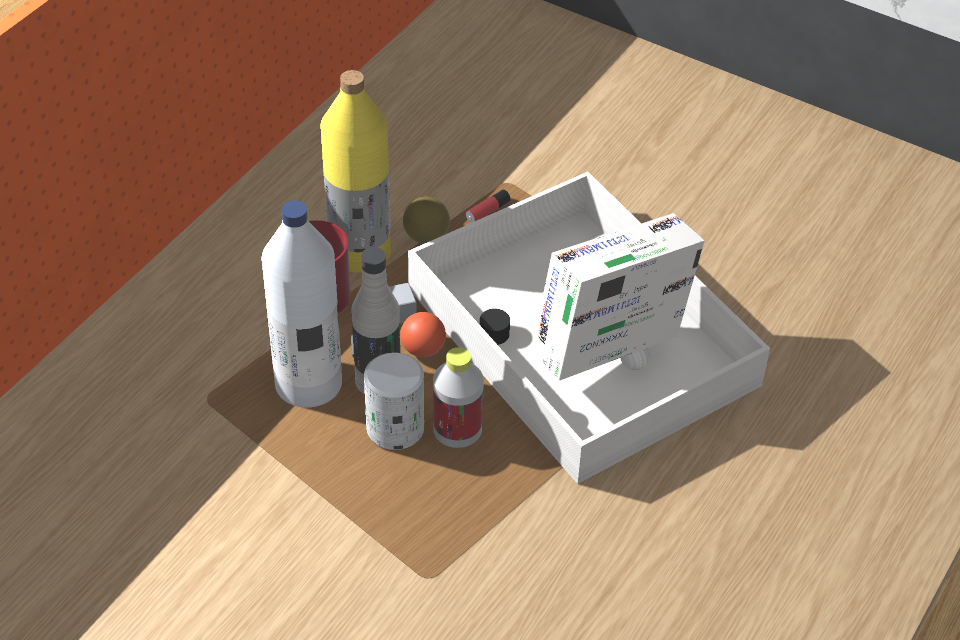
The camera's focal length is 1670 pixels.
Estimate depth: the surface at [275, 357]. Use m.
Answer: 2.13
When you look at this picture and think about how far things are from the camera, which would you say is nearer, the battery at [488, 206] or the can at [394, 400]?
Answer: can
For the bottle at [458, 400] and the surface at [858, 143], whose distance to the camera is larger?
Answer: surface at [858, 143]
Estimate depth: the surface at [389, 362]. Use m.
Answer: 2.08
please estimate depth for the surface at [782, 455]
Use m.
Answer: 2.13
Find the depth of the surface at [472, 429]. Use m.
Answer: 2.11
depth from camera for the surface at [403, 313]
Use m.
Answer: 2.26
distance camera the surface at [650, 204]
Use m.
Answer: 2.45
